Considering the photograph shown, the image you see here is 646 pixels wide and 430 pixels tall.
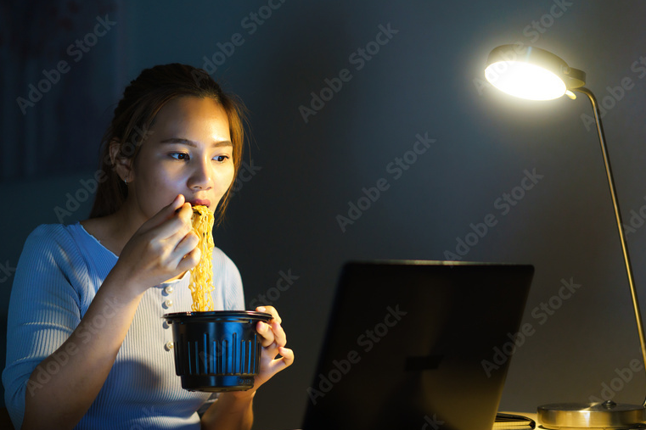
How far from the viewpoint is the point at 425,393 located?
2.97 ft

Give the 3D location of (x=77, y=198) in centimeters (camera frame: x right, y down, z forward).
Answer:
(-94, -7, 273)

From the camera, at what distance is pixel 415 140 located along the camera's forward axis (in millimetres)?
1970

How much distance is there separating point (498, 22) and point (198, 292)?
101cm

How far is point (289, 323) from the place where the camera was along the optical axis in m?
2.18

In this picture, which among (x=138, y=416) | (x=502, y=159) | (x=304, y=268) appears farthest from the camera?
(x=304, y=268)

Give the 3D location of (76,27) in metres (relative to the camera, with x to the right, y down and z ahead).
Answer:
(-0.96, -0.73, 2.77)

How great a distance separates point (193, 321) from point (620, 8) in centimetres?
124

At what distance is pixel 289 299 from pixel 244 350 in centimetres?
111

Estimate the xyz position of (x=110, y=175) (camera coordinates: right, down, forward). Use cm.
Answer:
(-53, -10, 177)

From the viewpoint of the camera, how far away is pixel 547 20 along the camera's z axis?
69.7 inches

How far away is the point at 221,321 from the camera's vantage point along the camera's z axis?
107 cm

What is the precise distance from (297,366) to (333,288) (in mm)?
263

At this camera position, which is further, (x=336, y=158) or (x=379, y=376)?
(x=336, y=158)

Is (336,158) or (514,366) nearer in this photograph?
(514,366)

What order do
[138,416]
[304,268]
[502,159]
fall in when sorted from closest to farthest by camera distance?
1. [138,416]
2. [502,159]
3. [304,268]

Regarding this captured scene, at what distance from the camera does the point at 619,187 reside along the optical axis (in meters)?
1.67

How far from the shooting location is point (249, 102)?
234 centimetres

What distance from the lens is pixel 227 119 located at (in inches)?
68.0

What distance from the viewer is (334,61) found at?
2126mm

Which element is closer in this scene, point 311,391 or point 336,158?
point 311,391

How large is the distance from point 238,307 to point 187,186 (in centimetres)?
46

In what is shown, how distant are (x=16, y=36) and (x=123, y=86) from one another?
66cm
